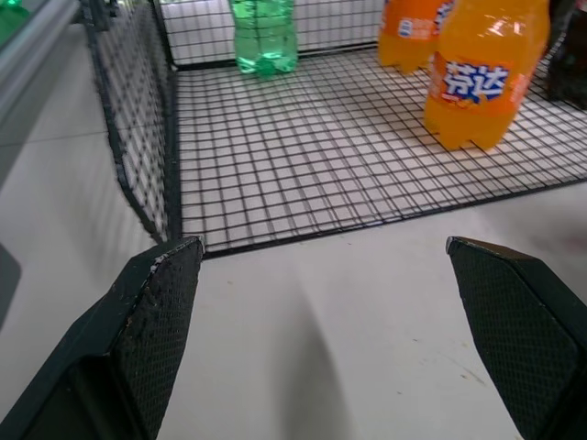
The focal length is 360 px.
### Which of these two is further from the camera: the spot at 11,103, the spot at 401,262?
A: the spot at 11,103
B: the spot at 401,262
A

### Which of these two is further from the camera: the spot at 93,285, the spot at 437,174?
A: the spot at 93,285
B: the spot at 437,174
B

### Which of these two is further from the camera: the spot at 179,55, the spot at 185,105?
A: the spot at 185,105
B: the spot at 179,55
B

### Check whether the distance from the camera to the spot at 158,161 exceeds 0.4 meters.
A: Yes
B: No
B

